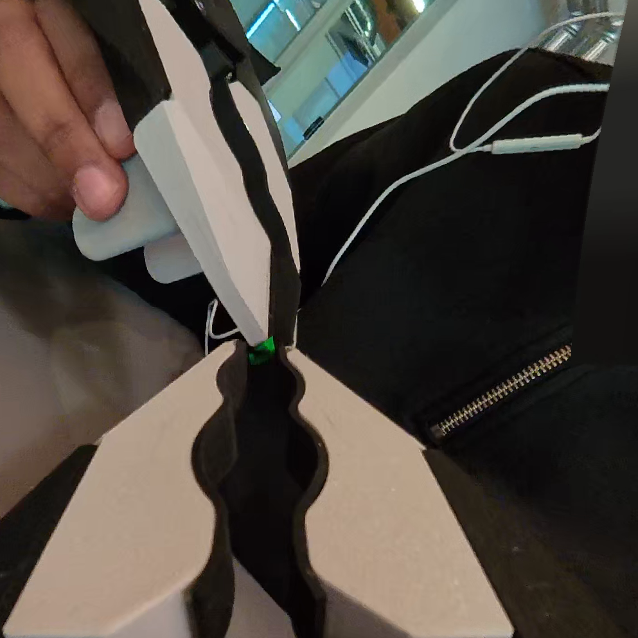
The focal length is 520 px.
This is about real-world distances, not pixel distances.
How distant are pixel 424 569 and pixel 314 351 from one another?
0.655 ft

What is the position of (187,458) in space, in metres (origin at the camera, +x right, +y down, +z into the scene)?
(-0.023, 0.025, 0.088)

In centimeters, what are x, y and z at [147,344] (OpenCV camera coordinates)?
(-10.9, 1.9, 31.9)

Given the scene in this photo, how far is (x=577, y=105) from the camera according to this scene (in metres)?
0.279

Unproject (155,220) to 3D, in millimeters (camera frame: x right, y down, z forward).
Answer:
(-47, -27, 151)

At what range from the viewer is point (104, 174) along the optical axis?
0.155 metres

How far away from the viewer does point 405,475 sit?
0.087m

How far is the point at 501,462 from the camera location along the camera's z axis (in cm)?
21.8

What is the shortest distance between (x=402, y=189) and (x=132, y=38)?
0.188m

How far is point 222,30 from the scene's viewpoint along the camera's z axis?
0.189 meters

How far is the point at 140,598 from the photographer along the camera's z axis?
0.200ft

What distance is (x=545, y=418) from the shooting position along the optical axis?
0.717 feet

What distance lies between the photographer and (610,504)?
194 millimetres

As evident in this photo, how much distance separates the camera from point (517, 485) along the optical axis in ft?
0.692
